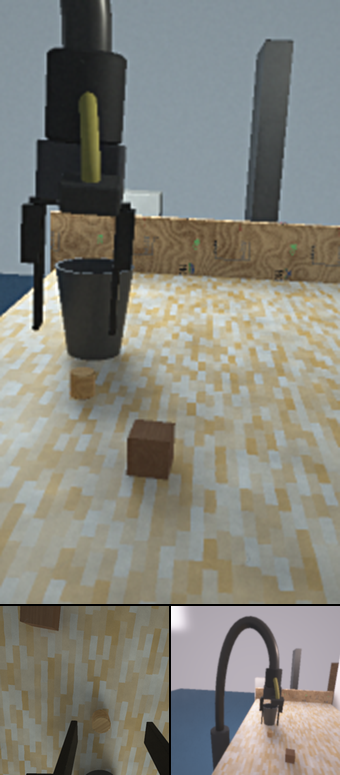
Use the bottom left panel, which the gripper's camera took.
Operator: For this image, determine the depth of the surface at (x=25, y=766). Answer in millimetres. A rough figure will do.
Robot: around 246 millimetres
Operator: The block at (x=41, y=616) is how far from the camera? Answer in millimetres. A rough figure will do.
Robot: around 151 millimetres
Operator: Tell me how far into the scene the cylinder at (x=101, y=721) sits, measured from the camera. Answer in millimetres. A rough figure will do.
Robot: around 190 millimetres
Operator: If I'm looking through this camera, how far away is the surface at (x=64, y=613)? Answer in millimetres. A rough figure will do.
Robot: around 179 millimetres
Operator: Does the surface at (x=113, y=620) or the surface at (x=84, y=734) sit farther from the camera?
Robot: the surface at (x=84, y=734)
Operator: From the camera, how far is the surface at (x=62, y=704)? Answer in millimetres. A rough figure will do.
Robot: around 213 millimetres
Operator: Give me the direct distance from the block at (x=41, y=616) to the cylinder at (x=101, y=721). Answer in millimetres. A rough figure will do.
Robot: around 139 millimetres
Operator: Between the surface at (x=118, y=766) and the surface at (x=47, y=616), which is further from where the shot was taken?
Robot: the surface at (x=118, y=766)
